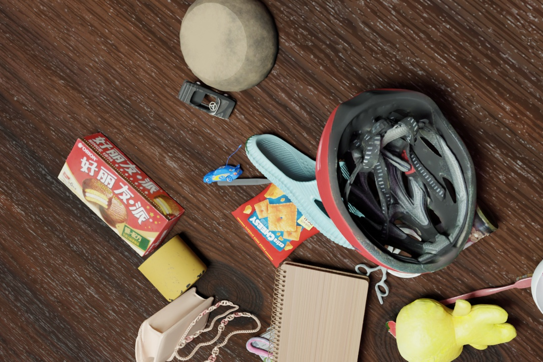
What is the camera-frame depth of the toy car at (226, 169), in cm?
82.8
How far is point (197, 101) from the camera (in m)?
0.766
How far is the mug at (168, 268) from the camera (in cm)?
91.2
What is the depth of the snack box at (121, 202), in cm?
91.1
